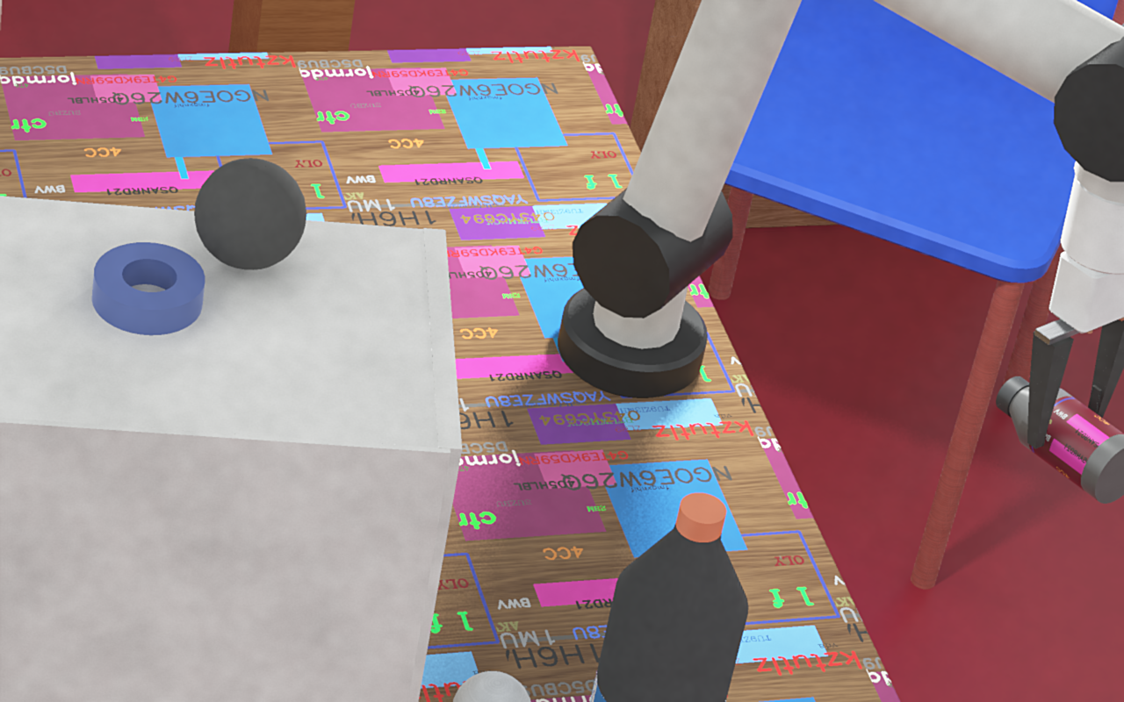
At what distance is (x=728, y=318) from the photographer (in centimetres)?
400.9

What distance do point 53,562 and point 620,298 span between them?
0.819 meters

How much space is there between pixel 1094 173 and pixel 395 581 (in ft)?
2.212

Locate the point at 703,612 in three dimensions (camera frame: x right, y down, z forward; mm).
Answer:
(91, 168, 2097)

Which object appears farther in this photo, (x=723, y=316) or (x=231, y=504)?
(x=723, y=316)

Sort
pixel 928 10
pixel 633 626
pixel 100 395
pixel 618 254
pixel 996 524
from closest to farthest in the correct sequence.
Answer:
pixel 100 395 < pixel 633 626 < pixel 928 10 < pixel 618 254 < pixel 996 524

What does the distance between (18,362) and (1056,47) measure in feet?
2.709

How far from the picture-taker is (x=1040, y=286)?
151.64 inches

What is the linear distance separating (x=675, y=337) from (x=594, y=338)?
68mm

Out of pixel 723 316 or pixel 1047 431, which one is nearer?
pixel 1047 431

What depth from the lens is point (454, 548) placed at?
8.166ft

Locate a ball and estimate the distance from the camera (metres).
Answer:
[250, 213], 1.921 metres

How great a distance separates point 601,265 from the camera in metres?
2.613

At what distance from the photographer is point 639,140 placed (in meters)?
4.137

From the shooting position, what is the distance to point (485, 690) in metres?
2.295

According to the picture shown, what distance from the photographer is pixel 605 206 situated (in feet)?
8.585

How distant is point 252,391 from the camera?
6.158ft

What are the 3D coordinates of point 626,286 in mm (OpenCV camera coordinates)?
(51, -51, 2609)
